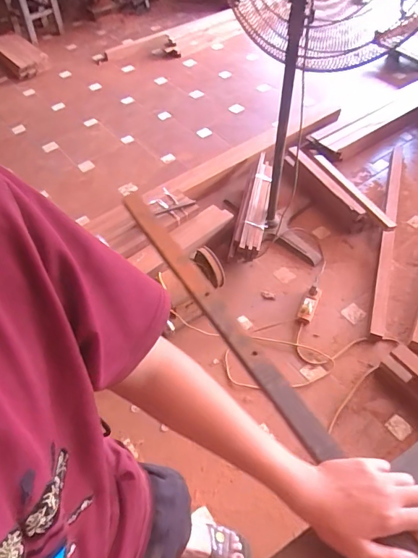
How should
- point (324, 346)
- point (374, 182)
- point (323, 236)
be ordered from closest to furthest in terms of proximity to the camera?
point (324, 346) < point (323, 236) < point (374, 182)

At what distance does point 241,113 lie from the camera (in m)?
2.70

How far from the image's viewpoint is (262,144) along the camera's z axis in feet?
6.80

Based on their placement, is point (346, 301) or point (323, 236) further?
point (323, 236)

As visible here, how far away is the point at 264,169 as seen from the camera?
202.7 centimetres

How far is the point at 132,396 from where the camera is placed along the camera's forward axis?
1.425 ft

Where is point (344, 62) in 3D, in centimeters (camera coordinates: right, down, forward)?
(43.2, -69.1, 134.6)

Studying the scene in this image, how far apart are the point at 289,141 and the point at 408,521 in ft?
6.87

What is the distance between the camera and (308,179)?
198.9cm

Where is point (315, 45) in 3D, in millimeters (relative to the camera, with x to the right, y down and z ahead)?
(342, -750, 1348)

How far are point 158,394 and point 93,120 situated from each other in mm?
2529

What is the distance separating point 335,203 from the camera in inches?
74.24

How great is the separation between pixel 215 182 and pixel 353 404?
1.20m

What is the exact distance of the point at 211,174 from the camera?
2.09 metres

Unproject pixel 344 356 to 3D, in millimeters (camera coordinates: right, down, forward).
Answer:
(489, 278, 1552)

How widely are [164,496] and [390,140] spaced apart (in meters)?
2.34

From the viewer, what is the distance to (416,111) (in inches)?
96.81

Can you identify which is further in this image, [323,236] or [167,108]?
[167,108]

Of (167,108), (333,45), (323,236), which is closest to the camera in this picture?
(333,45)

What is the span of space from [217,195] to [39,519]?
1.94m

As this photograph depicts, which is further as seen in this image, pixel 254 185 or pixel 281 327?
pixel 254 185

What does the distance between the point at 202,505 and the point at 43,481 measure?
115.5cm

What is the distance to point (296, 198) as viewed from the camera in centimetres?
199.3
